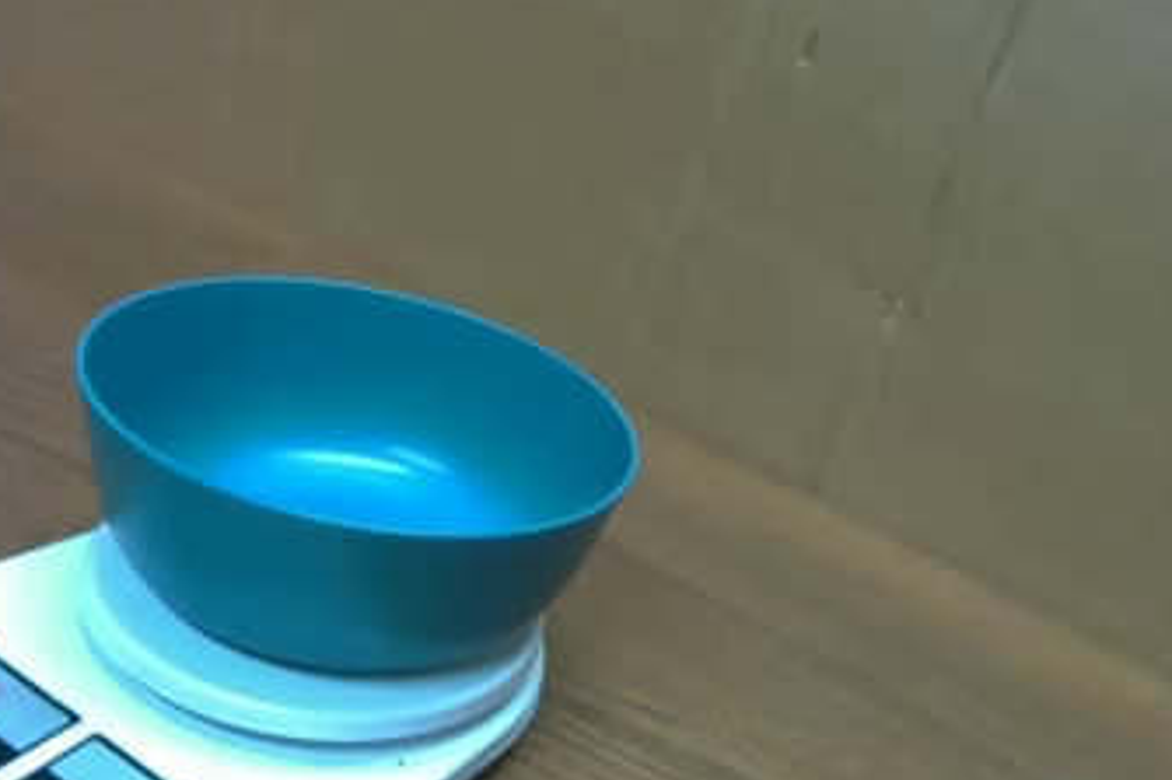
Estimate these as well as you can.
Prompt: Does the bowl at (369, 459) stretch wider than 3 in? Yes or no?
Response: yes

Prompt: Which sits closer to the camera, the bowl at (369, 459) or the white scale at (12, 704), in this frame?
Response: the white scale

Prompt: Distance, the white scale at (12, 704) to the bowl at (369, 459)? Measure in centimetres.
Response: around 14.8 cm

